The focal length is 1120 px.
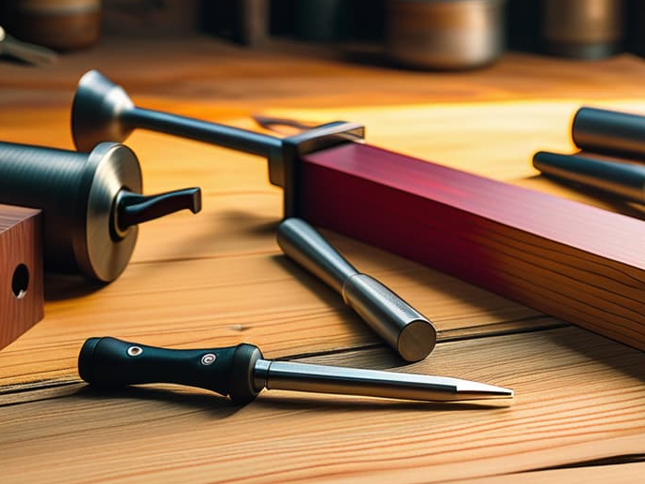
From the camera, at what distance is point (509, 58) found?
5.87ft

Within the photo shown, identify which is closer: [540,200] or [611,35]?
[540,200]

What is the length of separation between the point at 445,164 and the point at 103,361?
1.80ft

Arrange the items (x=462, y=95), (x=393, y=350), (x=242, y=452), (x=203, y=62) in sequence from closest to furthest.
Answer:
1. (x=242, y=452)
2. (x=393, y=350)
3. (x=462, y=95)
4. (x=203, y=62)

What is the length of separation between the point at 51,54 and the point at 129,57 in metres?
0.12

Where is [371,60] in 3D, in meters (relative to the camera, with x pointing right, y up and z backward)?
(0.08, 0.29, -1.77)

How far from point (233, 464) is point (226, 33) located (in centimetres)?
155

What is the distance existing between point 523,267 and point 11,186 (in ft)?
1.13

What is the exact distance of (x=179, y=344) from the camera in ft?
2.30

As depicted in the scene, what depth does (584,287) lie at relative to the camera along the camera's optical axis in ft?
2.29

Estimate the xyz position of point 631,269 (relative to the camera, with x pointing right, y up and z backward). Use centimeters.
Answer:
(18, -2, -66)

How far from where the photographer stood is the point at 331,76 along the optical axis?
164 cm

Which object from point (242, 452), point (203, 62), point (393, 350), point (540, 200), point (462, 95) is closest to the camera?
point (242, 452)

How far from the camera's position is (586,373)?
0.64 meters

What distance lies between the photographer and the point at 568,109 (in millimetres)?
1381

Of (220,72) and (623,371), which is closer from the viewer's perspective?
(623,371)

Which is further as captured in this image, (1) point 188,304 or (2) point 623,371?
(1) point 188,304

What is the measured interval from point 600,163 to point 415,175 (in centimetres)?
18

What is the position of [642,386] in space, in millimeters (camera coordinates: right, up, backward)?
(180, -81, -621)

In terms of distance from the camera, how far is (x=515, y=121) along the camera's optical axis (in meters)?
1.31

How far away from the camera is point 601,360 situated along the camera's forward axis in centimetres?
66

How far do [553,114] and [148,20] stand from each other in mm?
935

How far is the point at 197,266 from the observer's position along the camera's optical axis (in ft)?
2.78
